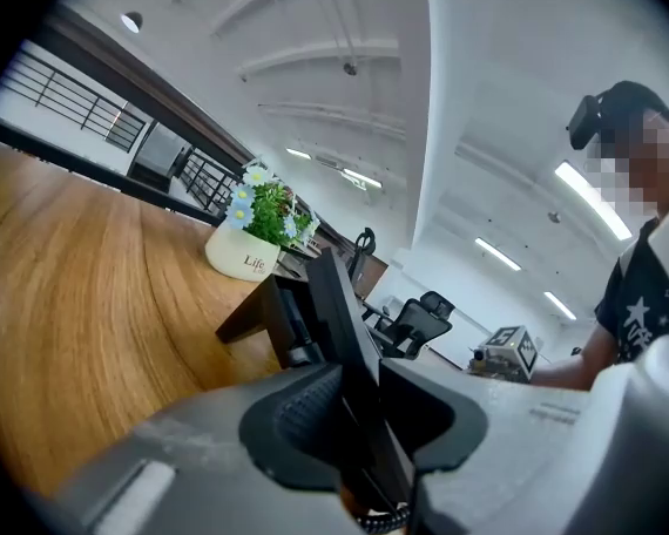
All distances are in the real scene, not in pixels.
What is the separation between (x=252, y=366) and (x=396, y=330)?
1.571 m

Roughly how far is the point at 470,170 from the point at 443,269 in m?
2.311

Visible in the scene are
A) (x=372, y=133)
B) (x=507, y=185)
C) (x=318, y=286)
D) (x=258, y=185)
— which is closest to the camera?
(x=318, y=286)

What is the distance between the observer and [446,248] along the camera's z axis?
377.2 centimetres

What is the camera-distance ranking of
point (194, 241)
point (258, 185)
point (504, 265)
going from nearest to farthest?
point (258, 185) < point (194, 241) < point (504, 265)

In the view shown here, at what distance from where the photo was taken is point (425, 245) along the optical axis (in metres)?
3.962

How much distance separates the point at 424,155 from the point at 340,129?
99.27 inches

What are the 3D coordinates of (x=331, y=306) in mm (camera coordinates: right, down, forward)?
(-2, 25, 112)

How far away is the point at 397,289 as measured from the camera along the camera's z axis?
13.164 feet

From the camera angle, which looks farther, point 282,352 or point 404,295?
point 404,295

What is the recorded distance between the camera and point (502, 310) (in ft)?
9.972

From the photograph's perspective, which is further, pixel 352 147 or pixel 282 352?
pixel 352 147

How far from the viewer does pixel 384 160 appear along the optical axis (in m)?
3.127

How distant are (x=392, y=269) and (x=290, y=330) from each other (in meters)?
4.262

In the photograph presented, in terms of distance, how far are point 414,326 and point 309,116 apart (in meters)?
4.336

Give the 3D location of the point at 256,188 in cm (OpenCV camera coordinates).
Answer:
(-11.2, -11.1, 23.2)

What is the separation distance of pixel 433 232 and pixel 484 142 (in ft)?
8.320

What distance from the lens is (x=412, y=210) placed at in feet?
8.162

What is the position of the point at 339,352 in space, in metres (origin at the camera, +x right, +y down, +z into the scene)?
(0.003, 0.053, 0.103)

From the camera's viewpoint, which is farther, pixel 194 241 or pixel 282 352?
pixel 194 241

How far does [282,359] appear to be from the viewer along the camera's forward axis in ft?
0.405

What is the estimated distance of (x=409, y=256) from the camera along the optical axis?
405.8cm

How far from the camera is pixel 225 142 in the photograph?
0.372 m
